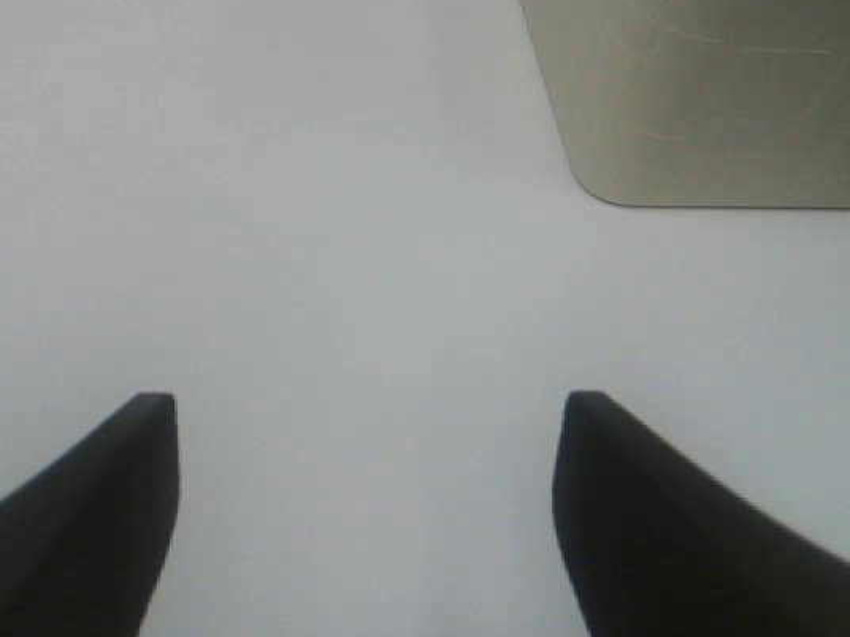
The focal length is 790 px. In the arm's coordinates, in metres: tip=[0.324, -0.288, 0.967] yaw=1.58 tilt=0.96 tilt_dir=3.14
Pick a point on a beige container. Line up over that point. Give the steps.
Beige container: pixel (701, 68)
Spot straight below the gripper: below the picture
Offset right in the picture ≈ 0.167 m
Offset up in the picture ≈ 0.240 m
Picture right, in the arm's axes = (cos(yaw), sin(yaw)) = (cos(1.58), sin(1.58)) = (-0.009, 1.000)
Picture up, in the arm's axes = (-sin(yaw), cos(yaw)) = (-1.000, -0.009)
Move = offset right * picture right + offset up * picture up = 0.167 * (-0.009, 1.000) + 0.240 * (-1.000, -0.009) = (-0.242, 0.165) m
Goal = tip + move = (0.324, -0.288) + (-0.242, 0.165) = (0.082, -0.123) m
Length of the move = sqrt((-0.242)^2 + 0.165^2) = 0.293 m
Lined up before moving (within 0.02 m)? 0.293 >= 0.02, so no
